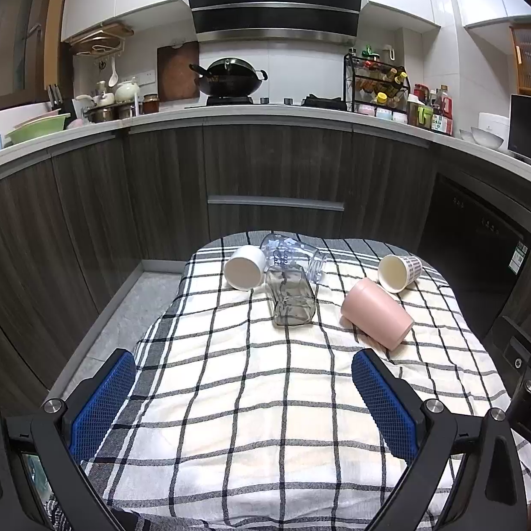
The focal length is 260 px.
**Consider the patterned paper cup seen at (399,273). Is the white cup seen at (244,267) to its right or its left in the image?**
left

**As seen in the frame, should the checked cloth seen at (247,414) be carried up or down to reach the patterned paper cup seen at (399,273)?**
up

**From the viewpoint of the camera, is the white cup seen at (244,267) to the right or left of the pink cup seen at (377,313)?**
left

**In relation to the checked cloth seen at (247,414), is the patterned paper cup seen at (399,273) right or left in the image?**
right

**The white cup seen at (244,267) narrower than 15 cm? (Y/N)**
Y

